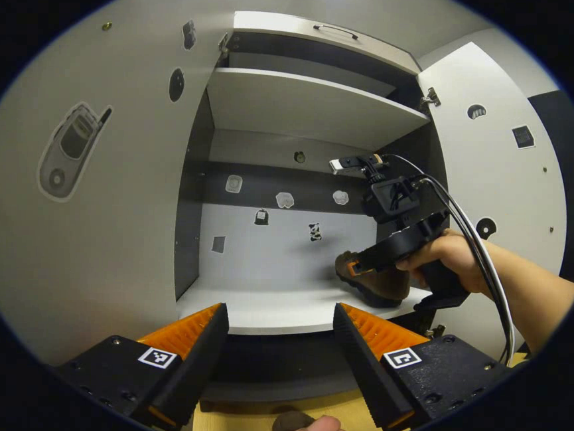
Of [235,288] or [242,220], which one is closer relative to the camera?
[235,288]

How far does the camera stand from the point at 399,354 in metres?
0.062

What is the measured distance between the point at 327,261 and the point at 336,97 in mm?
459

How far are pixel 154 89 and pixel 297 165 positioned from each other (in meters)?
0.464

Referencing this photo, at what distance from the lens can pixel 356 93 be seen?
1.084 ft

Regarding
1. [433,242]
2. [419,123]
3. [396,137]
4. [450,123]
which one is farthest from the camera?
[396,137]

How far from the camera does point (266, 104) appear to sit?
0.396 meters

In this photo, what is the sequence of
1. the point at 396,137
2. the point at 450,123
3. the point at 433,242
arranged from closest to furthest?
the point at 433,242
the point at 450,123
the point at 396,137

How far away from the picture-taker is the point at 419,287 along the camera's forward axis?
39.0 centimetres

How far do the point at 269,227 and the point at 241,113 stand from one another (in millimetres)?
325

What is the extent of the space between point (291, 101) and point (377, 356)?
0.463 meters

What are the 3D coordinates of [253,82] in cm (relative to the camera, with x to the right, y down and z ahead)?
(-6.1, -27.8, 31.6)

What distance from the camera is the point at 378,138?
0.508 metres

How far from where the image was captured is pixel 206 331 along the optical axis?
3.99 inches

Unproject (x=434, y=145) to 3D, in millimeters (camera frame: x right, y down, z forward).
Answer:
(322, -172, 354)

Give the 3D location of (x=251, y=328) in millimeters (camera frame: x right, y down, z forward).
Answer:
(-46, 169, 240)

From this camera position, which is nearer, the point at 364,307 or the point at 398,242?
the point at 398,242

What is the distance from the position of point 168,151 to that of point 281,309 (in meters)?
0.308

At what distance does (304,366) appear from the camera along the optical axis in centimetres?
36.2

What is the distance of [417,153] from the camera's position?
41.7cm

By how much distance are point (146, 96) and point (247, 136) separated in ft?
1.469

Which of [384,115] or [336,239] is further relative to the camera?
[336,239]

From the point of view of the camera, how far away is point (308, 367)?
0.360 m
